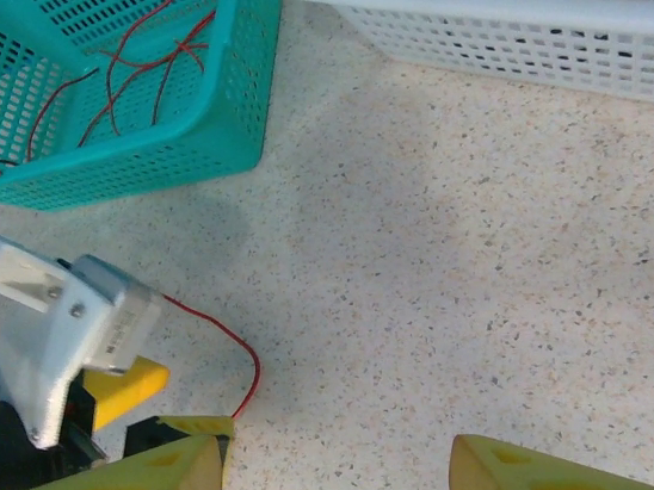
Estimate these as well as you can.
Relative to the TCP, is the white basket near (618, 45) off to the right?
yes
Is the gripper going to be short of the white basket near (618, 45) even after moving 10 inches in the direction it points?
no
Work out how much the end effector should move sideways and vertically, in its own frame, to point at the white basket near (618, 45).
5.3 inches right, 3.1 inches up
